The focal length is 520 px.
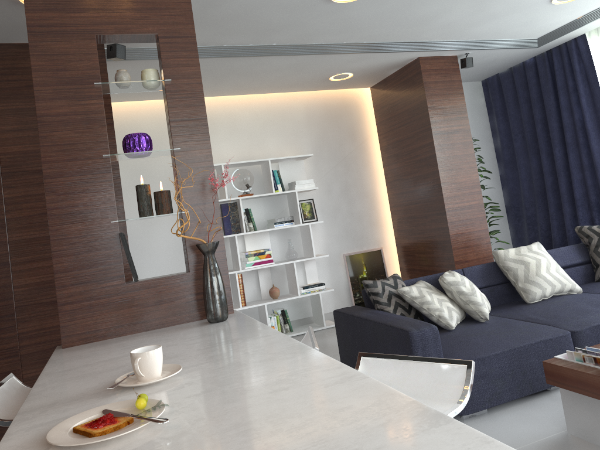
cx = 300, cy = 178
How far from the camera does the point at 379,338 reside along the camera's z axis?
9.67 feet

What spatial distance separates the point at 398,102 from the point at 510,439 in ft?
12.2

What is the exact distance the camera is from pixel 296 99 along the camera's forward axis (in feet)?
19.2

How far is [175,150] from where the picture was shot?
2.39 m

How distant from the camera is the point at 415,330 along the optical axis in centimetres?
265

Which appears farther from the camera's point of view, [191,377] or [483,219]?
[483,219]

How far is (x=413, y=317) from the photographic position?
337cm

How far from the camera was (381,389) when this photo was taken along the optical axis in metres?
1.08

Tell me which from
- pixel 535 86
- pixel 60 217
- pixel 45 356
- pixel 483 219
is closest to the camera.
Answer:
pixel 60 217

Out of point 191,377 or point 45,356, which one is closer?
point 191,377

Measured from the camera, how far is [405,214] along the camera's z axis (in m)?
5.64

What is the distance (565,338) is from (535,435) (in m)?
0.70

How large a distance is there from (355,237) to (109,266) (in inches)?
155

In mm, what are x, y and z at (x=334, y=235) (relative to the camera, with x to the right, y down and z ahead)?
(384, 633, 5801)

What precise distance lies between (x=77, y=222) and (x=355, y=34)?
276cm

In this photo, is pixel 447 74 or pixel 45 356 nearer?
pixel 45 356

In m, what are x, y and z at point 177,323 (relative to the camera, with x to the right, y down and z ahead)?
(-0.54, 0.64, 2.29)

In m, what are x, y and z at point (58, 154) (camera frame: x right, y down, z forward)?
(-1.04, -0.10, 2.22)

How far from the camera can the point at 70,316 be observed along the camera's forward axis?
2.16 metres

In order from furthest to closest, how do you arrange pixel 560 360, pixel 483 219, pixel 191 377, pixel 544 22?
1. pixel 483 219
2. pixel 544 22
3. pixel 560 360
4. pixel 191 377

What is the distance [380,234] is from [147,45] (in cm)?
343

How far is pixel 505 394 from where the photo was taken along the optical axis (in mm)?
2711

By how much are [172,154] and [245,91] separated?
306 centimetres
